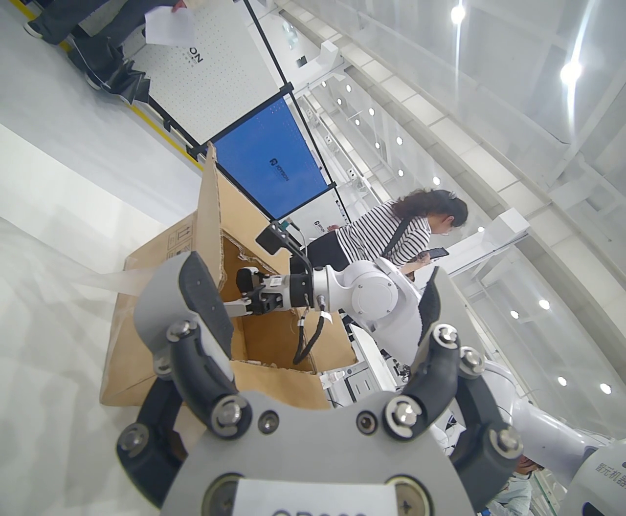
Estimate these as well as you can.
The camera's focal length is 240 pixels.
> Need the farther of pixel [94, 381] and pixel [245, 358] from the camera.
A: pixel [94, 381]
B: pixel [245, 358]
B: pixel [245, 358]
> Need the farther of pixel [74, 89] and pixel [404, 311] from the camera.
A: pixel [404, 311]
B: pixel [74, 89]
B: pixel [74, 89]
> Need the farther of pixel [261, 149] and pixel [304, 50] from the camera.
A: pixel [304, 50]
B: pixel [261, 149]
A: pixel [304, 50]
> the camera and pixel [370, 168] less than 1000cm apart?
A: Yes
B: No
A: Yes
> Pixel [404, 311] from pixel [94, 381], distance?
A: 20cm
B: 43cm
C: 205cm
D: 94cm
B: 43cm
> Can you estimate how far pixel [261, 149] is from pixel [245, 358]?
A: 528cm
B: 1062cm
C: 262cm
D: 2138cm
C: 262cm
